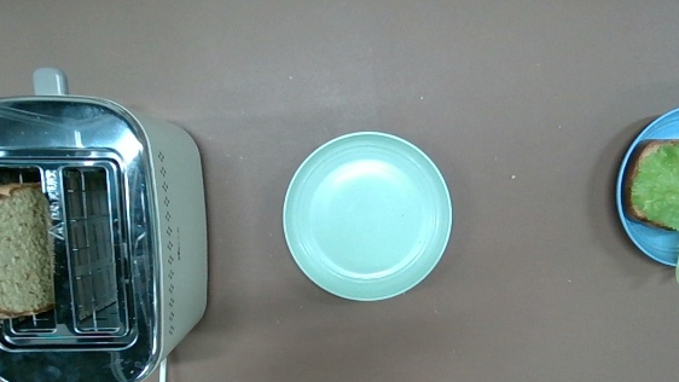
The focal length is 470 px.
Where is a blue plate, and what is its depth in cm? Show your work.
Position in the image: (367, 209)
Edge pixels: (307, 276), (427, 156)
Size in the image = sqrt((427 - 307)^2 + (276 - 156)^2) = 170 px
True size ≈ 20.0 cm
Depth = focal length * true size / size in the image = 470 * 20.0 / 170 = 55.3 cm
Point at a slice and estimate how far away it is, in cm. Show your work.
Position in the image: (5, 218)
Edge pixels: (3, 185), (9, 317)
Size in the image = sqrt((9 - 3)^2 + (317 - 185)^2) = 132 px
True size ≈ 10.2 cm
Depth = focal length * true size / size in the image = 470 * 10.2 / 132 = 36.3 cm
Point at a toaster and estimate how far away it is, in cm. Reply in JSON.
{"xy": [119, 172], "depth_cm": 38.0}
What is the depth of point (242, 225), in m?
0.570
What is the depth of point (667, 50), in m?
0.566
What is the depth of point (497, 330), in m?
0.607
